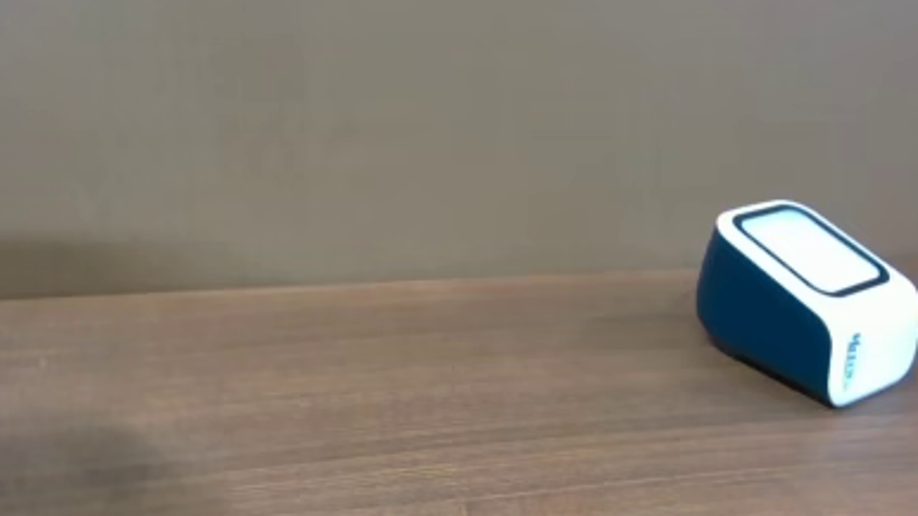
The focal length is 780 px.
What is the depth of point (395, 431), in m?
0.45
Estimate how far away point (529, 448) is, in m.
0.43
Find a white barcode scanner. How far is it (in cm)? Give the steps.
Position in the image: (807, 303)
Endpoints: (707, 251), (914, 354)
Size in the image = sqrt((914 - 707)**2 + (354 - 251)**2) = 231 px
Real size ~ 13.7 cm
Distance from the camera = focal length * real size / size in the image = 780 * 13.7 / 231 = 46.3 cm
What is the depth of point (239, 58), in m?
0.56
